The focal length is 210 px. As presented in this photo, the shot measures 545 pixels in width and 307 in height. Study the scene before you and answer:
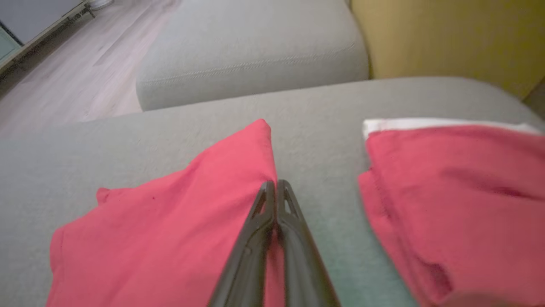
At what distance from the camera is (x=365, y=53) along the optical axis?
441mm

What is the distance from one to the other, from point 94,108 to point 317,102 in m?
1.318

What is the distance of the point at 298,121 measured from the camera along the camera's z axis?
258 millimetres

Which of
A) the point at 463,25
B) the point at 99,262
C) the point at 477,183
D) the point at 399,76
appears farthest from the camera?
the point at 399,76

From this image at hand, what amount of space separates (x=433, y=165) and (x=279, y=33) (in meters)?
0.430

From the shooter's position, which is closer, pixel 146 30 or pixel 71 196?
pixel 71 196

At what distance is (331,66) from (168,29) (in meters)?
0.456

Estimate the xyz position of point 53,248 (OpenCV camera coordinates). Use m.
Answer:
(-0.197, 0.071, 0.179)

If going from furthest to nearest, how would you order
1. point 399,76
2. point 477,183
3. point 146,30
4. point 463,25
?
point 146,30
point 399,76
point 463,25
point 477,183

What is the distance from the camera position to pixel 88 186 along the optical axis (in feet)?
0.796

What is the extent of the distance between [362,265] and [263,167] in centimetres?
10.7

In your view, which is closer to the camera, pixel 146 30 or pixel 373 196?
pixel 373 196

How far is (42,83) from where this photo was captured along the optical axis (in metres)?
1.431

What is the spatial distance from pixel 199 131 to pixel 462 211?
0.273 meters

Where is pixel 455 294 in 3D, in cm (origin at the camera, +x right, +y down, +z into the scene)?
(9.7, 6.6, 10.6)

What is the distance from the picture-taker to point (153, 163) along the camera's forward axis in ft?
0.814

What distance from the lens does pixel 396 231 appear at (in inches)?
5.74

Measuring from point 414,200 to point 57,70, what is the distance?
2347 millimetres

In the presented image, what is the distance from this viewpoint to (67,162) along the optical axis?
28.2 cm

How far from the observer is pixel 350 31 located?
0.442 m

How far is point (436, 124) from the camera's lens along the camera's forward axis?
0.174 m

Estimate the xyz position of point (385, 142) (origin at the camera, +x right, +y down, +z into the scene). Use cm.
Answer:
(9.4, -2.3, 17.4)

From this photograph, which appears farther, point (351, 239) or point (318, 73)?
point (318, 73)
